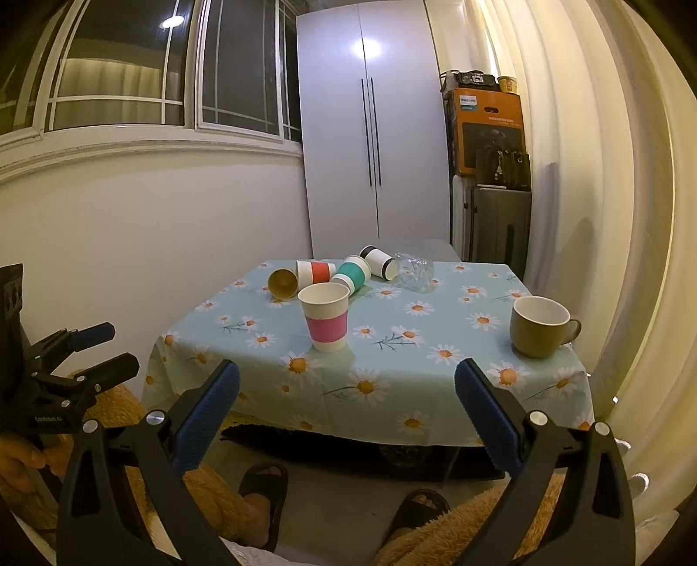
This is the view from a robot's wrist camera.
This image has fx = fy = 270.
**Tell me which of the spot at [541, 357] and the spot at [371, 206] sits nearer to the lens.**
It's the spot at [541, 357].

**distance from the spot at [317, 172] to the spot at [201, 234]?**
1.10 m

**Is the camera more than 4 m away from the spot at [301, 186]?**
No.

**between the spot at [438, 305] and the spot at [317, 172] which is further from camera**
It's the spot at [317, 172].

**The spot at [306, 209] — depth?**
Its depth is about 1.95 m.

